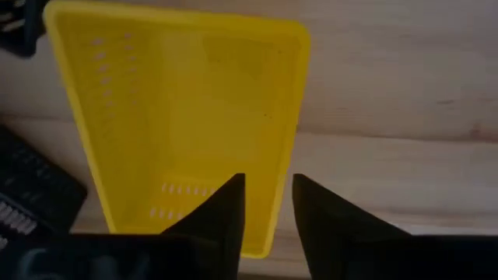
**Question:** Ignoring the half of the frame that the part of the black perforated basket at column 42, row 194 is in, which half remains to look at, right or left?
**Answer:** Right.

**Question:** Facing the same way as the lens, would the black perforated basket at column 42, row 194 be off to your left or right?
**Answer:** Left.

